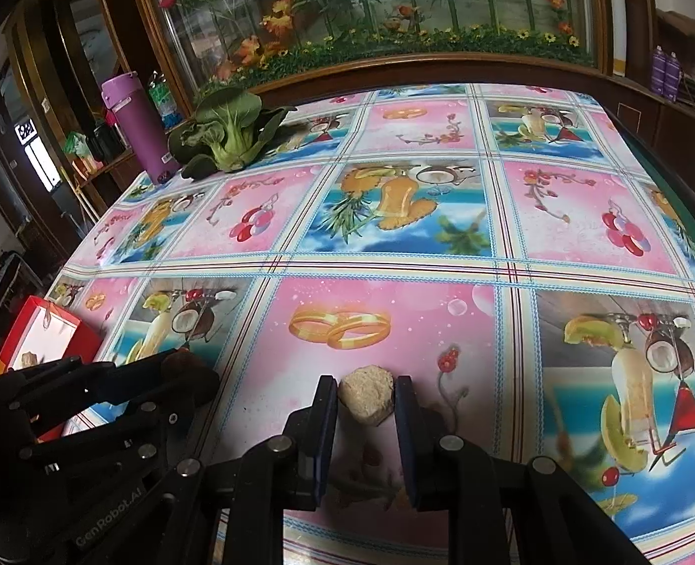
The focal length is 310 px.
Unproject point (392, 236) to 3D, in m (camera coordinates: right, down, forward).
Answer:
(0.027, -0.028, 0.186)

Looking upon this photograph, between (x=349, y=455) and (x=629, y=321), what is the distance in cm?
15.3

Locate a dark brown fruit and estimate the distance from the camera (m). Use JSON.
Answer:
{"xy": [175, 356], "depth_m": 0.142}

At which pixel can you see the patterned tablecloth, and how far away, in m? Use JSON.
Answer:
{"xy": [469, 268], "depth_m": 0.155}

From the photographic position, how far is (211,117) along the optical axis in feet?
0.944

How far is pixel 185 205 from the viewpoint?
0.315 metres

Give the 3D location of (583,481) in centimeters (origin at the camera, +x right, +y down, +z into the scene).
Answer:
(9.0, 7.5, 7.2)

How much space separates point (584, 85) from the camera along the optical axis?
668mm

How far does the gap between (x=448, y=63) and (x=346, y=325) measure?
105.9 cm

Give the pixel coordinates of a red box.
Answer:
(39, 337)

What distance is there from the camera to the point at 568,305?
4.90 inches

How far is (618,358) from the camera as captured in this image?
98mm

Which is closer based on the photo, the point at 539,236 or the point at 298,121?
the point at 539,236

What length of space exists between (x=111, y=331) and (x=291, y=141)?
0.968ft

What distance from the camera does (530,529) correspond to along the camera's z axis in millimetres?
42

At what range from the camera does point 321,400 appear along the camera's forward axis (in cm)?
9.6

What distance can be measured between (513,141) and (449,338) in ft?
0.758

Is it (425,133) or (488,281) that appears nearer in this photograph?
(488,281)

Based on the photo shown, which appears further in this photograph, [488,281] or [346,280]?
[346,280]

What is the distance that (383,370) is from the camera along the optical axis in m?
0.117
